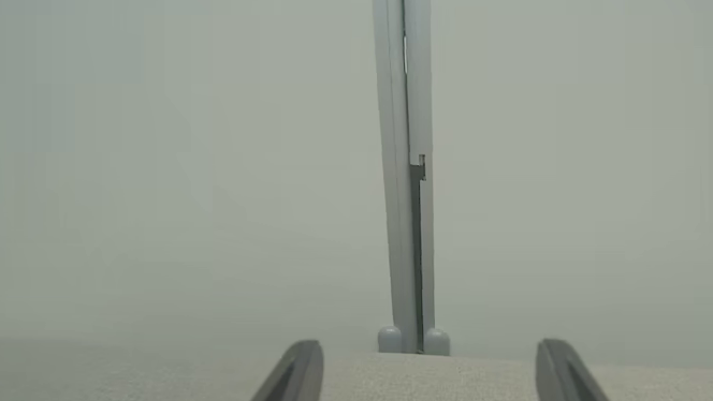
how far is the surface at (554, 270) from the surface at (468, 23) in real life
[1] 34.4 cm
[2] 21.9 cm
1
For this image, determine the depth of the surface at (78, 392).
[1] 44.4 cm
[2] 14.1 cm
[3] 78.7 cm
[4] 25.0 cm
1
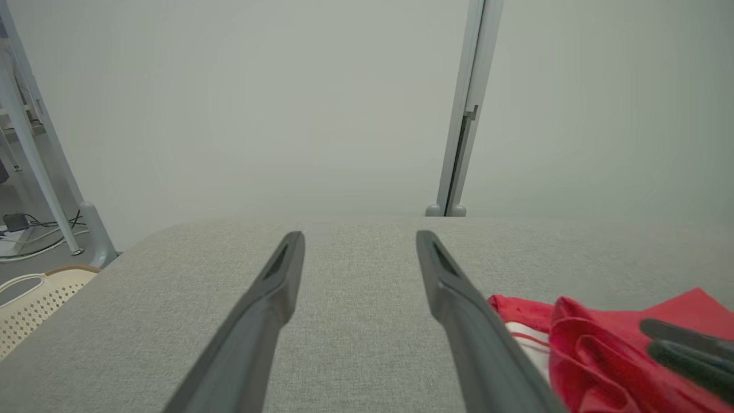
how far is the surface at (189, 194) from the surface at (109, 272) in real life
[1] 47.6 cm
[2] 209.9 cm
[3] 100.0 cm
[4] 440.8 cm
1
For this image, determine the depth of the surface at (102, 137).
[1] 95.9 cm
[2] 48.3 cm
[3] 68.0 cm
3
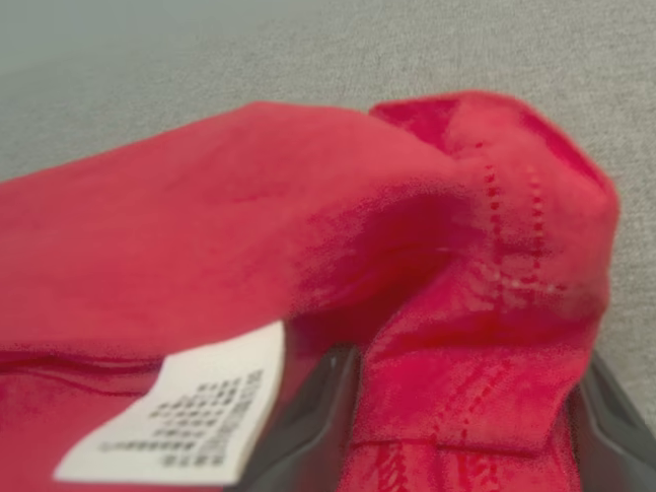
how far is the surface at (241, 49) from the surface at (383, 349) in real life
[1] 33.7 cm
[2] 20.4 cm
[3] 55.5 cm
2
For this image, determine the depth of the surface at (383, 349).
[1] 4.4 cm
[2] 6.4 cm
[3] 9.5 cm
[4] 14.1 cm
3
